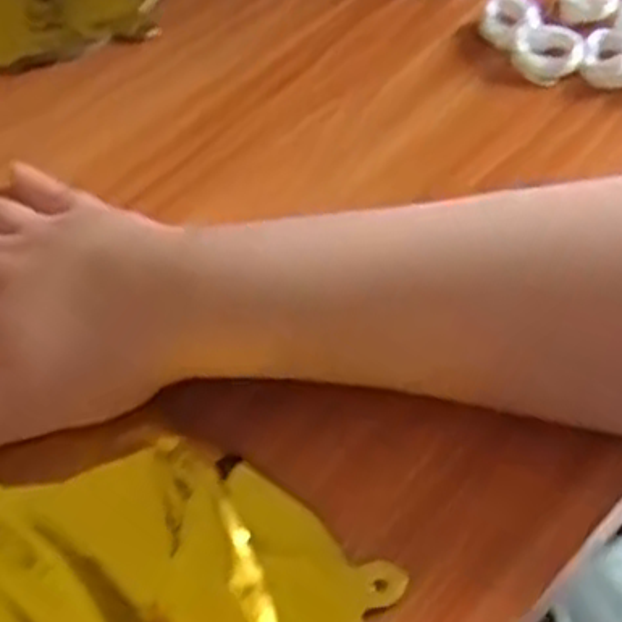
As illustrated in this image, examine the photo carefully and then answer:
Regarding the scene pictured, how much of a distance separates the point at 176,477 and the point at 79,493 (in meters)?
0.033

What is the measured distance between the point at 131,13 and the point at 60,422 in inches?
10.17

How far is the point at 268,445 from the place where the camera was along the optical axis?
0.368 metres

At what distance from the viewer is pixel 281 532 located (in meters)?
0.345

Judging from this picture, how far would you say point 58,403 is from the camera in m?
0.363

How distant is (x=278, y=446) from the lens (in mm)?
367

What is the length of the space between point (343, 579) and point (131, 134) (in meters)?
0.256

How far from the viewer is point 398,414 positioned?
0.363 meters

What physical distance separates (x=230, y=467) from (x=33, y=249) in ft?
0.375

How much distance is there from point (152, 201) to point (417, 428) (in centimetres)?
20.8

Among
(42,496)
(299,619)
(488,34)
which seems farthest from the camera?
(488,34)

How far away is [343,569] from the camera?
338mm

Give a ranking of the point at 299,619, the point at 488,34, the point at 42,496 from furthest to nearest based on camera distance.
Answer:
the point at 488,34
the point at 42,496
the point at 299,619

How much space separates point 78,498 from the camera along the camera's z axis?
35.5 cm

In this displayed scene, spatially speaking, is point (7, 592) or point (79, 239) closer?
point (7, 592)

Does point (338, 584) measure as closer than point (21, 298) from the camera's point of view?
Yes

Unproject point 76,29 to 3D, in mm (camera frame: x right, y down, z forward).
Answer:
(-118, -142, 538)

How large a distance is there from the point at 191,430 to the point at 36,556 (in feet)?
0.222

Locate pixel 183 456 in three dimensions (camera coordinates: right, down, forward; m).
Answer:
(-0.043, 0.049, 0.358)

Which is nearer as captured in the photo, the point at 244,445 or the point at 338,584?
the point at 338,584

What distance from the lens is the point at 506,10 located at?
1.640 feet

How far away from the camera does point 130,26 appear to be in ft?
1.747

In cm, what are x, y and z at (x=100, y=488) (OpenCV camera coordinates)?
(-7.0, 5.9, 35.5)
